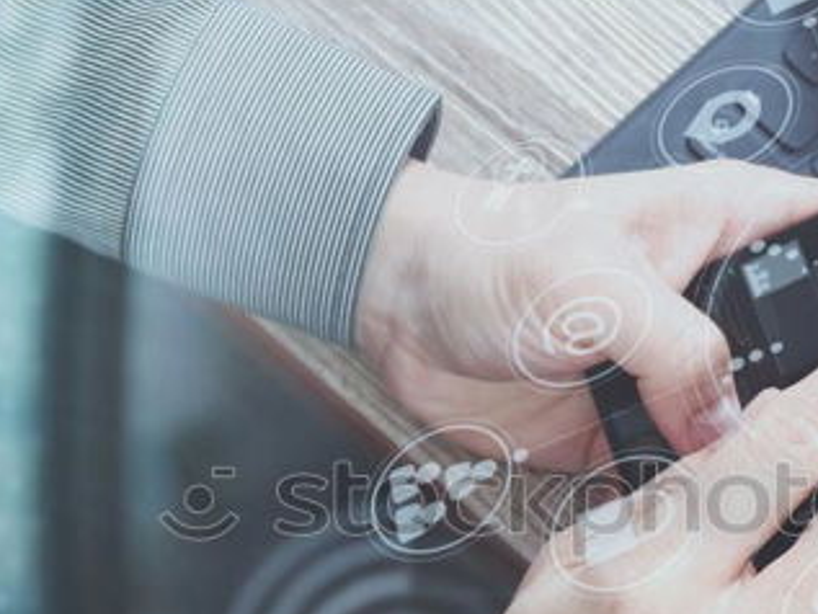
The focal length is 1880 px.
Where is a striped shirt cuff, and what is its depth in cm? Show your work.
Location: (274, 171)
Edge pixels: (228, 300), (321, 39)
Apparent size = sqrt((321 - 228)^2 + (300 - 39)^2) = 277 px
Real size ≈ 6.7 cm
Depth = focal length * real size / apparent size = 1880 * 6.7 / 277 = 45.5 cm
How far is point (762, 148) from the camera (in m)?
0.46
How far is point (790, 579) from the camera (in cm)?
41.6
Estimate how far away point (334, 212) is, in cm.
45.7
